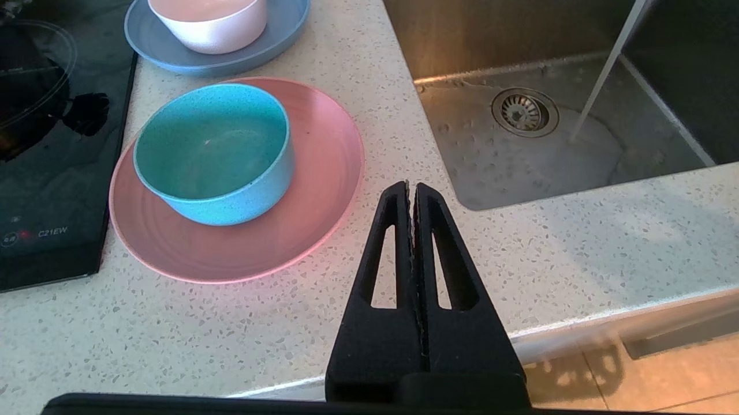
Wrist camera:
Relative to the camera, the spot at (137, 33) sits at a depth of 15.4 inches.
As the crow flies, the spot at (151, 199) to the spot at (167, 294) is 3.3 inches.
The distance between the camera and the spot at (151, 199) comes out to 12.2 inches.
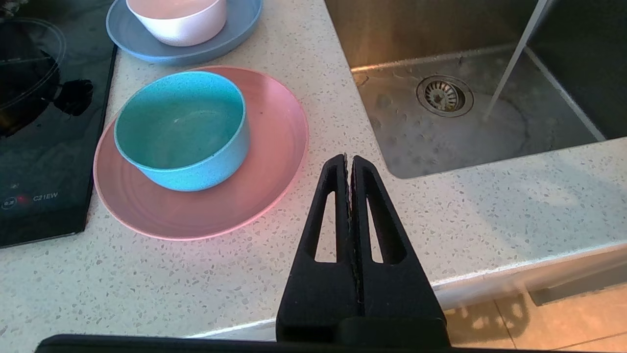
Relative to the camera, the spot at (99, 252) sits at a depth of 11.1 inches.
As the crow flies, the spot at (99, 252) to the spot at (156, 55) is 9.5 inches.
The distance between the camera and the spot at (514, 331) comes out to 32.0 inches.
